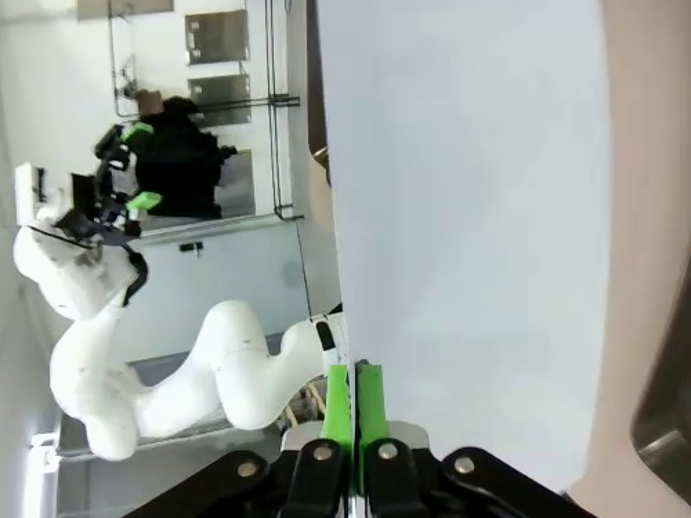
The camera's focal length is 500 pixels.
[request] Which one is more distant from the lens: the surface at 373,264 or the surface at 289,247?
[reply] The surface at 289,247
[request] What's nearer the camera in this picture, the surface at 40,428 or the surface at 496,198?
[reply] The surface at 496,198
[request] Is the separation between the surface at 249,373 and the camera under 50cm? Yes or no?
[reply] No
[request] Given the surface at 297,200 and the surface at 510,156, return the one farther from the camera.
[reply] The surface at 297,200
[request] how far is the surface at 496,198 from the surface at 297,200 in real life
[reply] ~432.0cm
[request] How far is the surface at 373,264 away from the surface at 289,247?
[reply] ~458.9cm
